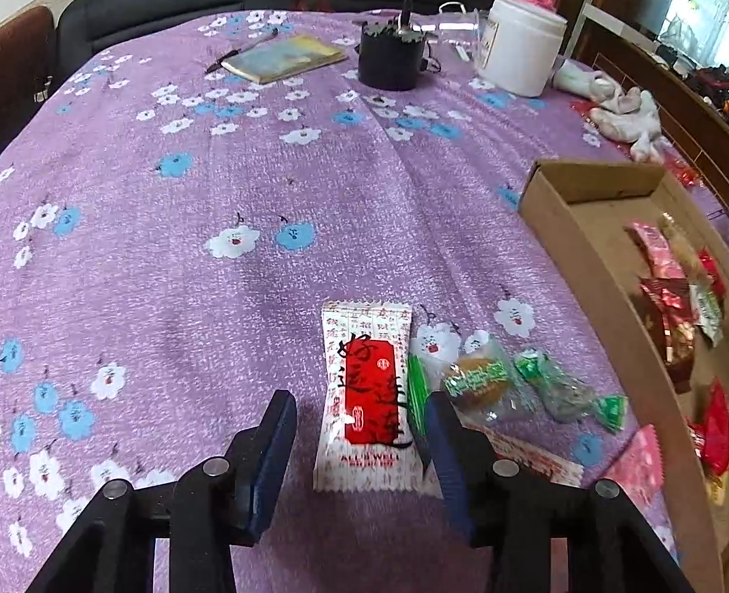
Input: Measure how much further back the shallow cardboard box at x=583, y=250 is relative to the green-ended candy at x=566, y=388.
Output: Just about 2.6 centimeters.
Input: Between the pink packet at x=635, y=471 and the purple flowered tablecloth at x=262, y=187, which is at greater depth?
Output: Farther: the purple flowered tablecloth
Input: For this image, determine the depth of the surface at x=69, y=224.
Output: It's roughly 16.9 centimeters from the lens.
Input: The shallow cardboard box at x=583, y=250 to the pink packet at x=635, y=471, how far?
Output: Best guess: 11.6 centimeters.
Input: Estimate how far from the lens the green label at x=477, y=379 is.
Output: Its depth is about 13.0 centimeters.
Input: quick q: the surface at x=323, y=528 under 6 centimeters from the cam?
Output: no
